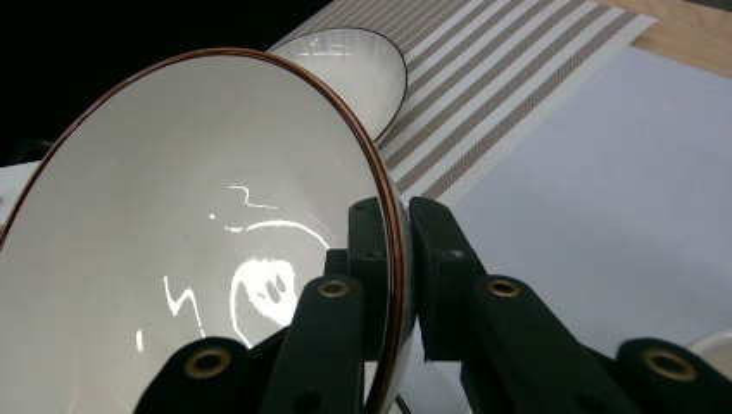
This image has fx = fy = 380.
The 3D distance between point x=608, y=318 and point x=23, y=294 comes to two hundred eighty millimetres.
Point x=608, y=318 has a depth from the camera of two hundred two millimetres.
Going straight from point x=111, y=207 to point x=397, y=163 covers one hundred ninety-two millimetres.
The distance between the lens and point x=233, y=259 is one hundred eighty-one millimetres.
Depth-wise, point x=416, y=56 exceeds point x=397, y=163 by fifty-six millimetres.
